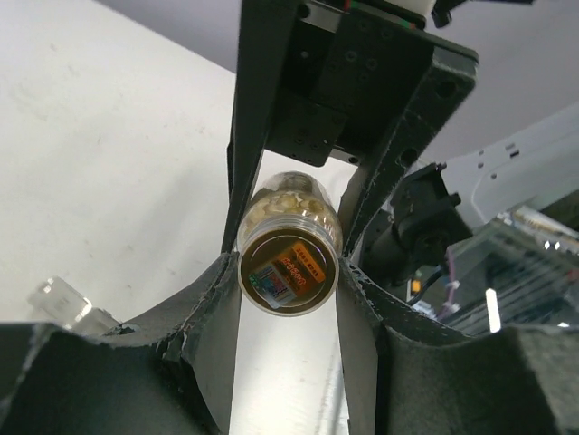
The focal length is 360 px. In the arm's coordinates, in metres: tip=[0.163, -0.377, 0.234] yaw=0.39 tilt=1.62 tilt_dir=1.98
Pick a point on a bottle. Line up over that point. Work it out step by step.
Bottle: pixel (290, 231)
Going straight down, the gripper lands at: (290, 264)
Offset right in the image ≈ -0.008 m
Offset up in the image ≈ -0.001 m
Image right, in the arm's axes = (cos(yaw), sin(yaw)) = (cos(0.39), sin(0.39)) = (0.925, 0.380)
Image up, in the arm's axes = (-sin(yaw), cos(yaw)) = (-0.380, 0.925)
Move = offset right × image right + offset up × image up = -0.008 × (0.925, 0.380) + (-0.001) × (-0.380, 0.925) = (-0.007, -0.004) m
Target = tip + move = (0.163, -0.377) + (-0.007, -0.004) = (0.156, -0.381) m
Distance to move = √((-0.007)² + (-0.004)²) = 0.008 m
Already lined up (within 0.02 m)? 0.008 < 0.02, so yes
